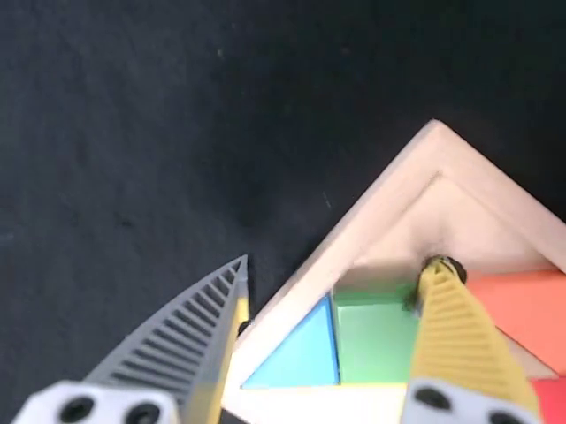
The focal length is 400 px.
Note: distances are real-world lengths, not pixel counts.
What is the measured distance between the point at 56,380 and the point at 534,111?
18.0 cm

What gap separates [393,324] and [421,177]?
4.6 cm

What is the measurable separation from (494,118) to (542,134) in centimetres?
1.4

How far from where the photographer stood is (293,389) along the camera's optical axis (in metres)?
0.14

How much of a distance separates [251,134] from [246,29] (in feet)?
0.09

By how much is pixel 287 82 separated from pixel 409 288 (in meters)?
0.07

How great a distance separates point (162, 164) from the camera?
11.8 centimetres

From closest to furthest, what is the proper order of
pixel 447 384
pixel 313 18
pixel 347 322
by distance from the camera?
pixel 447 384
pixel 313 18
pixel 347 322

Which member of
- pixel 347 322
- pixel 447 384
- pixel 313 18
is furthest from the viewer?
pixel 347 322

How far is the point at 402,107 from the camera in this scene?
110 mm

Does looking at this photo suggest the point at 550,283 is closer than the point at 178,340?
No

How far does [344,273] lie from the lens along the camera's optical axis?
0.13m

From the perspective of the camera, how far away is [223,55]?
106 millimetres

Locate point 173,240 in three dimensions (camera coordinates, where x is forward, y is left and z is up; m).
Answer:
(0.127, 0.031, -0.010)

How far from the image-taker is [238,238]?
126 millimetres

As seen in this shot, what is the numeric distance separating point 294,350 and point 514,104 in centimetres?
9.7

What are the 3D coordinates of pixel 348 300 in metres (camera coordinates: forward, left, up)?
(0.125, -0.023, -0.029)

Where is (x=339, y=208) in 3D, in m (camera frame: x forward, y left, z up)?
(0.122, -0.020, 0.000)

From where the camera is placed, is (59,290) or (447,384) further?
(59,290)

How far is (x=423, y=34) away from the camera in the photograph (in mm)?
102

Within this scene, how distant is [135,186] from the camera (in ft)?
0.40

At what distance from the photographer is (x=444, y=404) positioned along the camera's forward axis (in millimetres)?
74

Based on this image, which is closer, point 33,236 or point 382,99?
point 382,99
